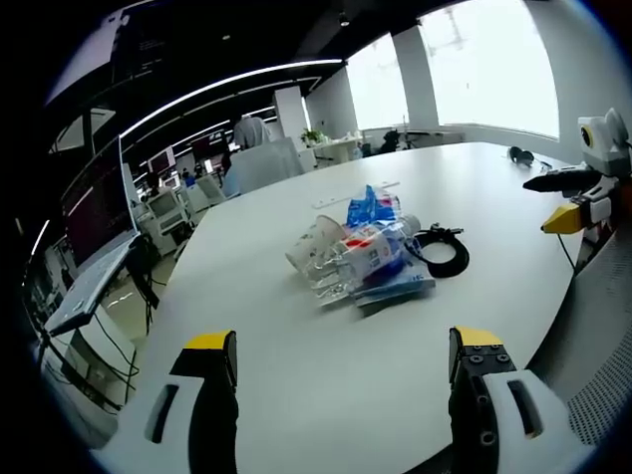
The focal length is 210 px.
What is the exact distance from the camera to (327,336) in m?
0.223

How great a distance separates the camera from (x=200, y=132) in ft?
15.617

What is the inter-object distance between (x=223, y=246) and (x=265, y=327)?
343 mm

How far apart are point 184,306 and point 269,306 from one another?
0.643 feet

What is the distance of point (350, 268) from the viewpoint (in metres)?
0.259

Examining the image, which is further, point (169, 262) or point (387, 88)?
point (387, 88)

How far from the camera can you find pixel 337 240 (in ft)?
1.005

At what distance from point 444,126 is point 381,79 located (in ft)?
5.430

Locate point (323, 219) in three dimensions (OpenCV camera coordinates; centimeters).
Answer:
(1.1, -2.7, 32.2)

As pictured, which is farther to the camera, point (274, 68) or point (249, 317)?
point (274, 68)

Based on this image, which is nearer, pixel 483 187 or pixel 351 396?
pixel 351 396

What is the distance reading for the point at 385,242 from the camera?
25.8cm

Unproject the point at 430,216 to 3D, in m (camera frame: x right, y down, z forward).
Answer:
(0.241, -0.045, 0.399)

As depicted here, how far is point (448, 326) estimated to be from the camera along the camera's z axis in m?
0.182

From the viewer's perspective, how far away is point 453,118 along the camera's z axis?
2.032m

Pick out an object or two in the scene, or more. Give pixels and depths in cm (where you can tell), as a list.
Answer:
- white table [296,396]: 16.2 cm
- person [253,132]: 241.3 cm
- coiled black cable [444,252]
- stand [92,277]

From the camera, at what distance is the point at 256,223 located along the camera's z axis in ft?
2.013

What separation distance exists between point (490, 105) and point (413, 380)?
2794mm
